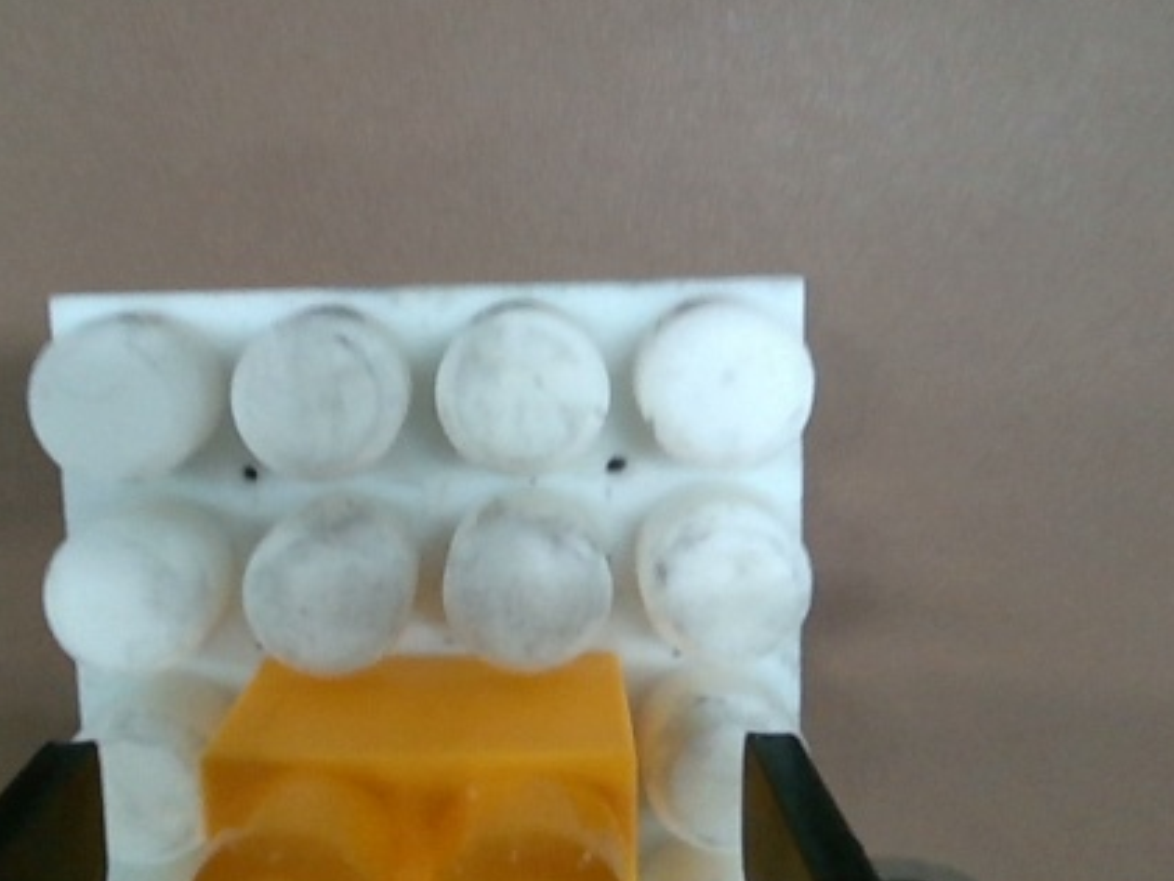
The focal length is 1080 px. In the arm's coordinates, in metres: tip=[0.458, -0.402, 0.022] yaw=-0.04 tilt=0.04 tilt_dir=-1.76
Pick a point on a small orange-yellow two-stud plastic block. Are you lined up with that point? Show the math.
Small orange-yellow two-stud plastic block: at (436, 809)
Where the gripper would land: (429, 757)
Gap right in the picture ≈ 0.003 m
Gap up in the picture ≈ 0.002 m
Picture right, in the arm's axes = (cos(yaw), sin(yaw)) = (cos(-0.04), sin(-0.04)) = (0.999, -0.040)
Picture up, in the arm's axes = (-sin(yaw), cos(yaw)) = (0.040, 0.999)
Move = gap right × picture right + gap up × picture up = 0.003 × (0.999, -0.040) + 0.002 × (0.040, 0.999) = (0.003, 0.002) m
Goal = tip + move = (0.458, -0.402) + (0.003, 0.002) = (0.461, -0.400) m
Length of the move = √(0.003² + 0.002²) = 0.004 m
Lined up (within 0.02 m)? 0.004 < 0.02, so yes
